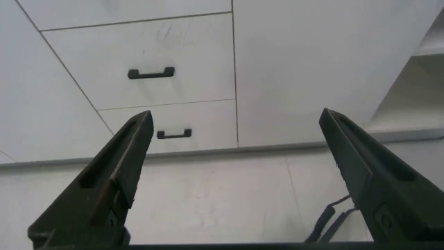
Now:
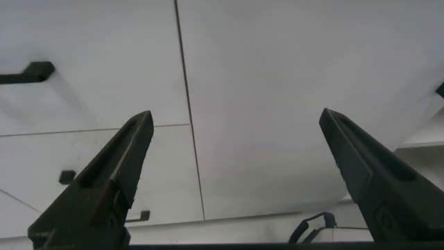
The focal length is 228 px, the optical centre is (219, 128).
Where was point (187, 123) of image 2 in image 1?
[231, 7]
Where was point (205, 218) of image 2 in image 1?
[238, 146]
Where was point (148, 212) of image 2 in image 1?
[190, 130]
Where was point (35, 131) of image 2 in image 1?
[120, 18]
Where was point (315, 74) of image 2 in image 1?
out of view
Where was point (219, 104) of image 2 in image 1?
out of view
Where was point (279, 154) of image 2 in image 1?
[306, 52]
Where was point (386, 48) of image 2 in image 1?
out of view
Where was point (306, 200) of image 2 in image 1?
hidden
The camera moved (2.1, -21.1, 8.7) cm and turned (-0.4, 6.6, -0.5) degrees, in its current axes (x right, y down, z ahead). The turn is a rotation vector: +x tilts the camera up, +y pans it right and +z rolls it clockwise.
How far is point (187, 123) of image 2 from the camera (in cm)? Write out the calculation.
Match in image 1: (231, 7)
Lens distortion: small
Corrected for the turn = (231, 7) rotated by (0.4, -6.6, 0.5) degrees = (206, 5)
Parallax in y = 5 - 123 = -118 px
Pixels from centre = 5 - 128 = -123 px
Depth = (focal length · move down - pixels from centre · move ahead) / parallax = (228 · (-21.1) - (-123) · 8.7) / (-118) = (-4810.8 - (-1070.1)) / (-118) = -3740.7 / (-118) = 31.7 cm
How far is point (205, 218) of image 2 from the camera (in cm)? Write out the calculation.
Match in image 1: (238, 146)
Lens distortion: small
Corrected for the turn = (238, 146) rotated by (0.4, -6.6, 0.5) degrees = (212, 144)
Parallax in y = 144 - 218 = -74 px
Pixels from centre = 144 - 128 = 16 px
Depth = (focal length · move down - pixels from centre · move ahead) / parallax = (228 · (-21.1) - 16 · 8.7) / (-74) = (-4810.8 - 139.2) / (-74) = -4950 / (-74) = 66.9 cm
